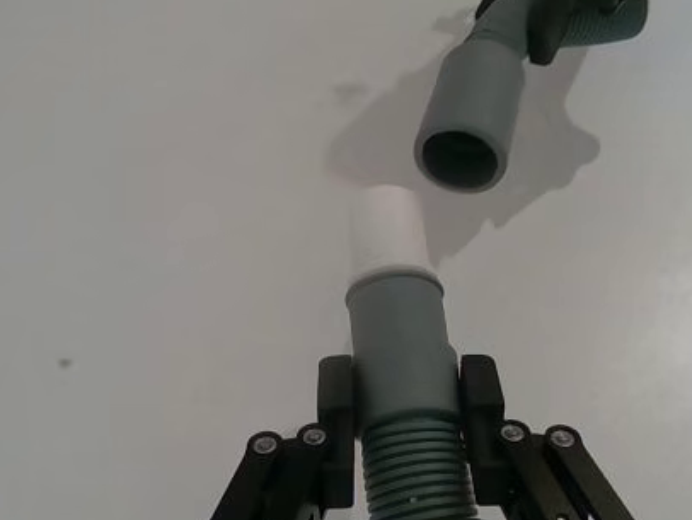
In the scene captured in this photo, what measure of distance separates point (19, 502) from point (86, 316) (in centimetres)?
8.2

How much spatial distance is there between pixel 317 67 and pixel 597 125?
145mm

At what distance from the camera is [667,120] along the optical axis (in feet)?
0.978

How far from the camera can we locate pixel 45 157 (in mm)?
363

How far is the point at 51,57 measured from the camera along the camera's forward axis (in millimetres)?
408

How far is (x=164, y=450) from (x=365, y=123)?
17.7cm

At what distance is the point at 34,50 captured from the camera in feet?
1.363

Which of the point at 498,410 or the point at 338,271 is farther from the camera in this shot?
the point at 338,271

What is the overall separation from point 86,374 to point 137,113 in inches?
5.83

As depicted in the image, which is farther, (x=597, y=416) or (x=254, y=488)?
(x=597, y=416)

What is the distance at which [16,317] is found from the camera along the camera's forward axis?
313 millimetres

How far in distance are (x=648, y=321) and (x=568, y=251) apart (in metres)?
0.043

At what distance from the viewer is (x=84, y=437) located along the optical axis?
0.904ft

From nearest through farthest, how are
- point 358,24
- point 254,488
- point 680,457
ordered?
point 254,488
point 680,457
point 358,24

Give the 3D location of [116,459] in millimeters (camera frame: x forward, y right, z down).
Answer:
(268, -91, 80)

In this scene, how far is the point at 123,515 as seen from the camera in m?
0.255

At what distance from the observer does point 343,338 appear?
27.4 centimetres

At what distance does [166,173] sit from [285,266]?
0.289ft

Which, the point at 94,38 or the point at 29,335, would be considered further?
the point at 94,38

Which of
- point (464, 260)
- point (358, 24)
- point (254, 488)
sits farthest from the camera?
point (358, 24)

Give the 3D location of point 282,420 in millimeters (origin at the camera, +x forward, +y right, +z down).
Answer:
(261, -25, 63)

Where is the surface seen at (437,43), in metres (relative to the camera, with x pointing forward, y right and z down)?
(0.350, 0.047, -0.111)

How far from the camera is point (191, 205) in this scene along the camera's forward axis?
1.073 feet
